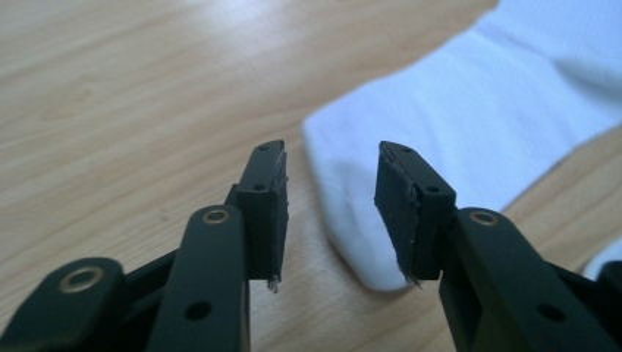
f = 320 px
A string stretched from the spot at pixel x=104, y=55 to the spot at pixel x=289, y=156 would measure 13.0 centimetres.
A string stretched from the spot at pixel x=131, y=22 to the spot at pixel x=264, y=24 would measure 8.3 centimetres.
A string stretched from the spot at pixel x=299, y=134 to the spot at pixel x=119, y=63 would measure 11.5 centimetres.
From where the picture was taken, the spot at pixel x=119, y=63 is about 18.0 centimetres away.
